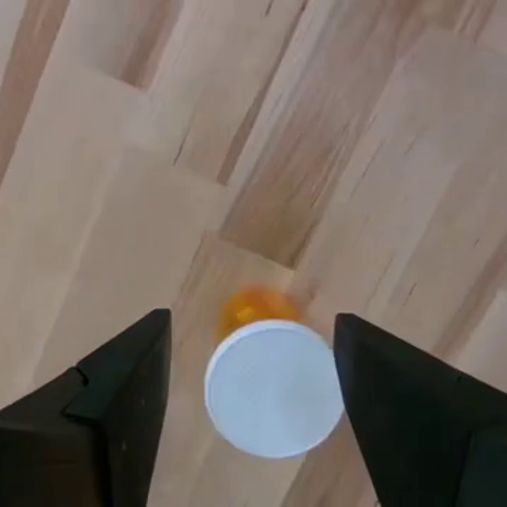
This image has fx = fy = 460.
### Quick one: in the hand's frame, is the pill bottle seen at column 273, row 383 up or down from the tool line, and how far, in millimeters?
Down: 32mm.

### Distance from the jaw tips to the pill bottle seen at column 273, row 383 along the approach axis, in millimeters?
About 26mm.

